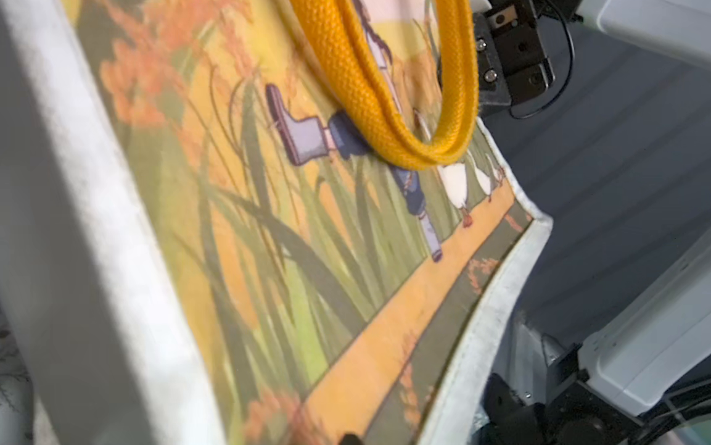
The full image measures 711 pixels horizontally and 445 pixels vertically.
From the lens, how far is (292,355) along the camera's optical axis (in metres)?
0.099

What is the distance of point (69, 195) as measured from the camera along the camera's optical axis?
58mm

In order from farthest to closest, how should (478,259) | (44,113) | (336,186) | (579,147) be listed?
(579,147), (478,259), (336,186), (44,113)

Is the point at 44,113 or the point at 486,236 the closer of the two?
the point at 44,113

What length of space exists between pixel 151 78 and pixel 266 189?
3.8 cm

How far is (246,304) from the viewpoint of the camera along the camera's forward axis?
0.090m

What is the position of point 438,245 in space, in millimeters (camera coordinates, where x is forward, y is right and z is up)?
(195, 34, -9)

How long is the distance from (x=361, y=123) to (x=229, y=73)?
0.058 metres

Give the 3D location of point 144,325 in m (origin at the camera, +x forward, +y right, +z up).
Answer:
(0.063, -0.035, -0.016)

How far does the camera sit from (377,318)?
0.138m

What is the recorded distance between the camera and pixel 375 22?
0.627 ft

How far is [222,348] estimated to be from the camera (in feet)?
0.264

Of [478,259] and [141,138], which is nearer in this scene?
[141,138]

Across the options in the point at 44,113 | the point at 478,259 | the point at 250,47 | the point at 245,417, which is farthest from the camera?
the point at 478,259

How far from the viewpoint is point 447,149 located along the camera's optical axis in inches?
8.25

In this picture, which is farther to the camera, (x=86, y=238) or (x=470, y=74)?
(x=470, y=74)

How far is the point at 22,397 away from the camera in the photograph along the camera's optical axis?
9.06 inches

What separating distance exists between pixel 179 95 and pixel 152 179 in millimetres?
22

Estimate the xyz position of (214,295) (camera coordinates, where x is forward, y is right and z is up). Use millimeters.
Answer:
(81, -29, -14)

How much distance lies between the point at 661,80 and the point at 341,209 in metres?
0.663

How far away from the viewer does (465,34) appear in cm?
22.5

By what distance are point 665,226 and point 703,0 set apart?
1.459 ft

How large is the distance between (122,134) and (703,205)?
0.793 meters
